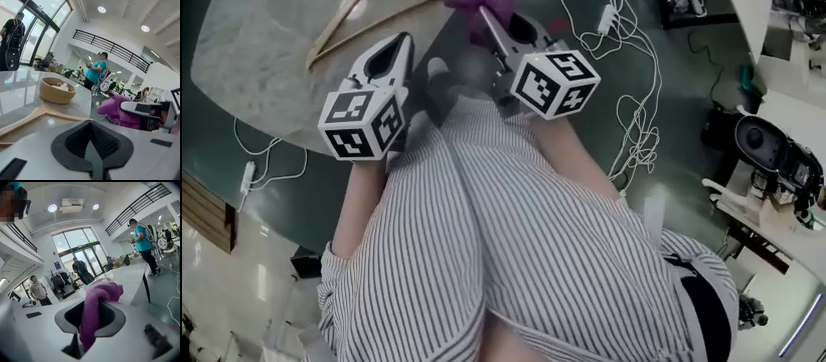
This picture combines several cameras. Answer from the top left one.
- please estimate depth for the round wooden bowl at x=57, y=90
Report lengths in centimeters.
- 31.2 centimeters from the camera.
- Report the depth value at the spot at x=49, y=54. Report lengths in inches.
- 116.1 inches.
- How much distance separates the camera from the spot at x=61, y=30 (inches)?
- Estimated at 126.0 inches.
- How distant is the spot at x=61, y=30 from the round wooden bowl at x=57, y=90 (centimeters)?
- My estimate is 497.1 centimeters.
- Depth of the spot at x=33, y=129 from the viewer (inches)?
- It's 6.4 inches away.
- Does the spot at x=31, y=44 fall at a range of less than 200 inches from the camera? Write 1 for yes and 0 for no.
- 1
